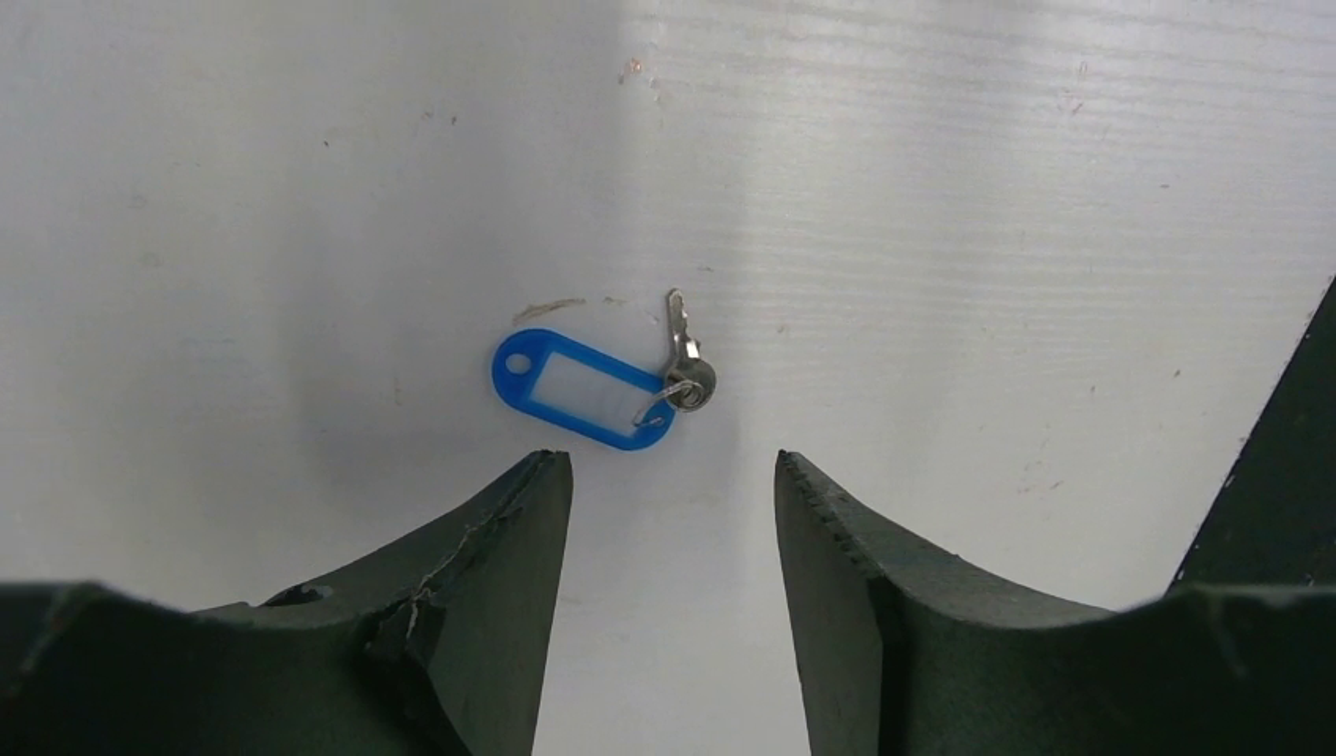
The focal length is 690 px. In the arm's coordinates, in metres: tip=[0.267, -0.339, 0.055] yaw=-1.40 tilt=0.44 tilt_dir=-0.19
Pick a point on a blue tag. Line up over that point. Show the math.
Blue tag: pixel (553, 374)
Spot straight below the gripper: (651, 395)
Error right in the picture ≈ -0.024 m
Error up in the picture ≈ 0.007 m
Picture right, in the arm's axes = (cos(yaw), sin(yaw)) = (cos(-1.40), sin(-1.40)) = (0.170, -0.985)
Picture up, in the arm's axes = (-sin(yaw), cos(yaw)) = (0.985, 0.170)
Move = error right × picture right + error up × picture up = -0.024 × (0.170, -0.985) + 0.007 × (0.985, 0.170) = (0.003, 0.025) m
Target = tip + move = (0.267, -0.339) + (0.003, 0.025) = (0.270, -0.314) m
Distance to move = √(0.003² + 0.025²) = 0.025 m
Lined up to begin with (within 0.02 m)? 0.025 ≥ 0.02, so no
